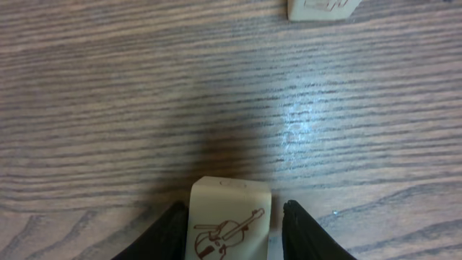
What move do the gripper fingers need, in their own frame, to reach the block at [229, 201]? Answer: 0.0 centimeters right; 1.1 centimeters up; 0.5 centimeters back.
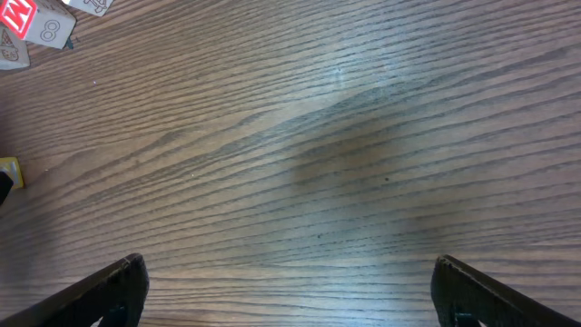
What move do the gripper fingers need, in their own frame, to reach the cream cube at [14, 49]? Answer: 24.0 centimeters left; 5.5 centimeters up; 20.0 centimeters forward.
